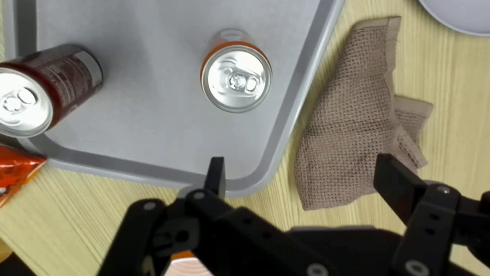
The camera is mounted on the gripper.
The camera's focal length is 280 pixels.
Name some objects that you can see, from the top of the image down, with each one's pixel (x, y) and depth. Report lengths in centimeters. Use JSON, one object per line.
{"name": "soda can", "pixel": [236, 75], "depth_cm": 21.2}
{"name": "soda can", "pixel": [38, 89], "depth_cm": 20.2}
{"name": "brown cloth", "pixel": [359, 117], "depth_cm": 30.9}
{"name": "gray tray", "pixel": [151, 121], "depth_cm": 33.1}
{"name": "orange snack bag", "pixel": [17, 168], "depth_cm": 29.7}

